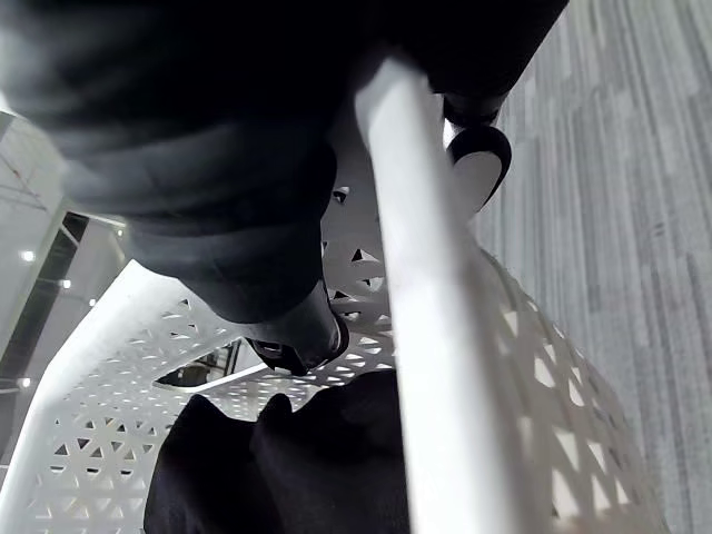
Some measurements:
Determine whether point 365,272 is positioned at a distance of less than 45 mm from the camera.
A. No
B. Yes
A
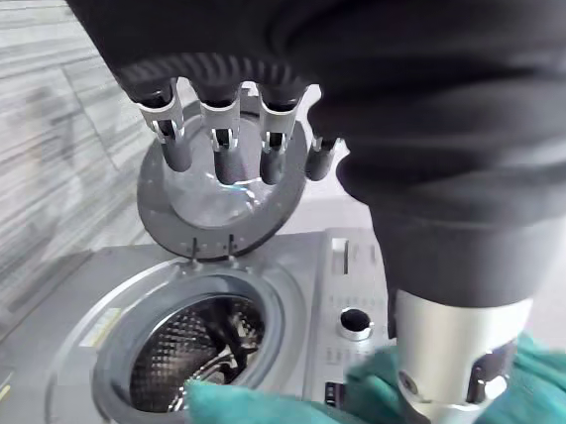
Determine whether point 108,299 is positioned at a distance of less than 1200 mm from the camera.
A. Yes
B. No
A
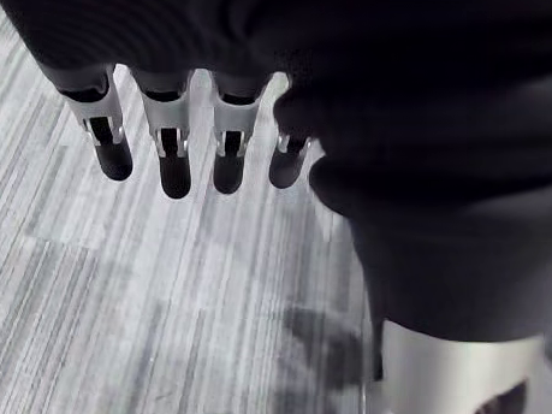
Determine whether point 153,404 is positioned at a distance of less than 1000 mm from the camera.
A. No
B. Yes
B
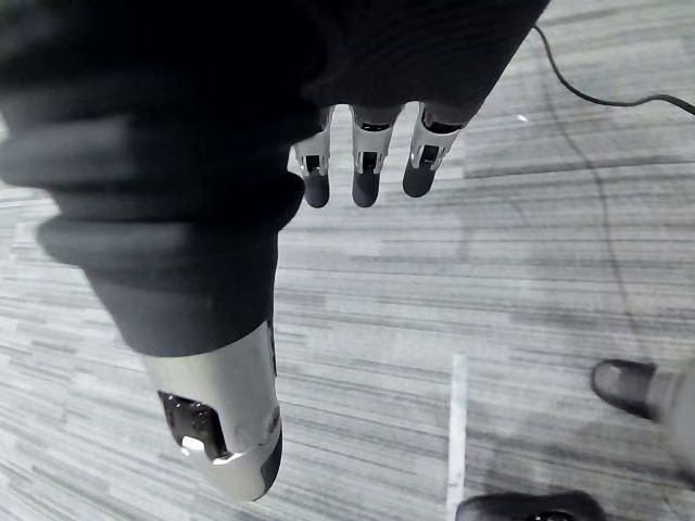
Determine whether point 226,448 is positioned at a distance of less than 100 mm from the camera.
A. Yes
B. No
A
